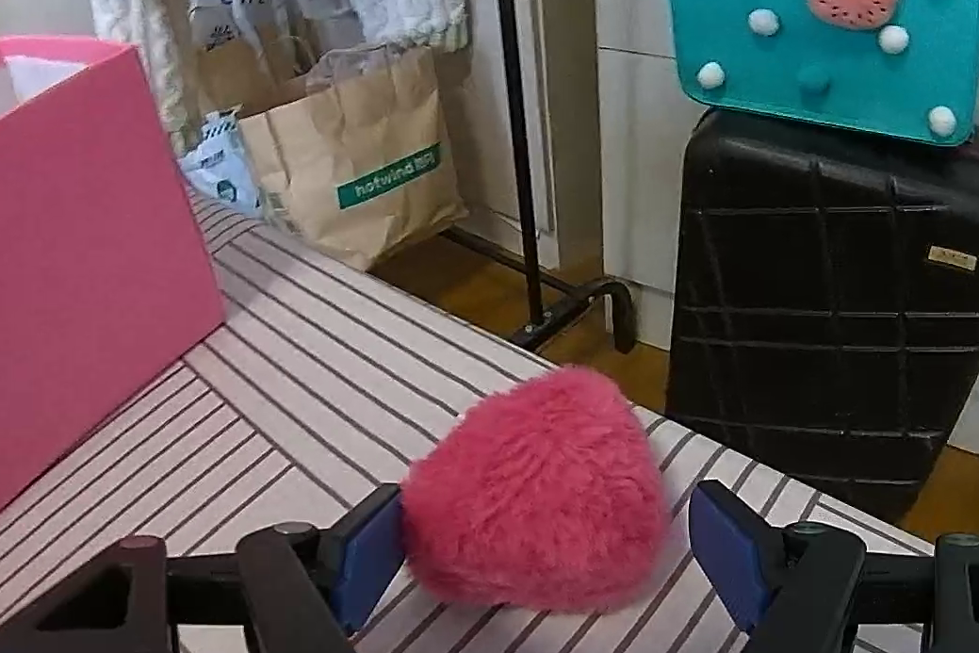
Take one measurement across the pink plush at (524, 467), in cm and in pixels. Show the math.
Actual size ≈ 5.0 cm
Edge pixels: (512, 390), (548, 609)
Size in the image = sqrt((548 - 512)^2 + (609 - 390)^2) = 222 px
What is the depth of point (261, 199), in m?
1.036
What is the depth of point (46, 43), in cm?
21.7
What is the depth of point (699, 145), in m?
0.650
